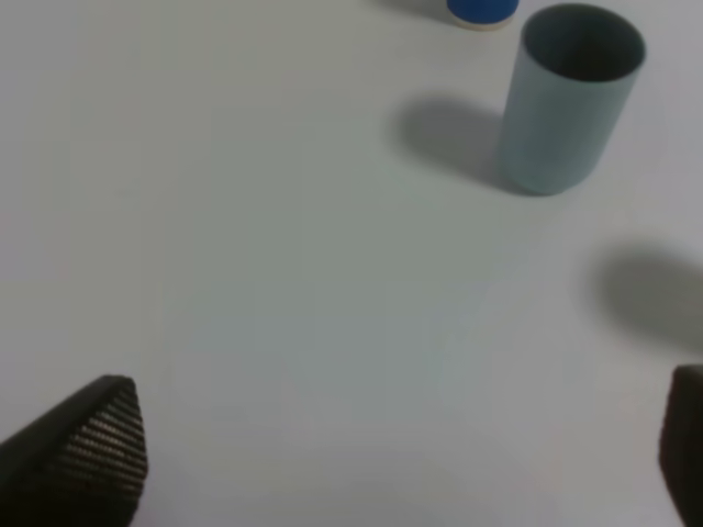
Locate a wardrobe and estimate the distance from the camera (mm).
There isn't a wardrobe in this view.
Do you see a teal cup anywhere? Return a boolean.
true
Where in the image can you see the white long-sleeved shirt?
I can't find the white long-sleeved shirt in this picture.
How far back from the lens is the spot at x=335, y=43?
Roughly 520 mm from the viewpoint.
